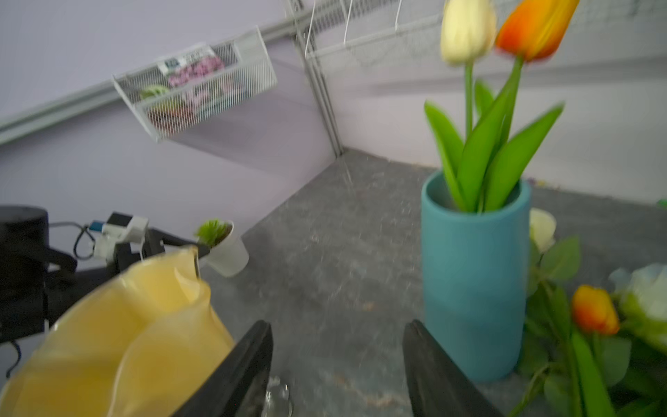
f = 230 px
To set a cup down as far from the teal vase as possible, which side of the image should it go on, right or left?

Left

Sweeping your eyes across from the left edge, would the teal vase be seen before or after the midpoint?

After

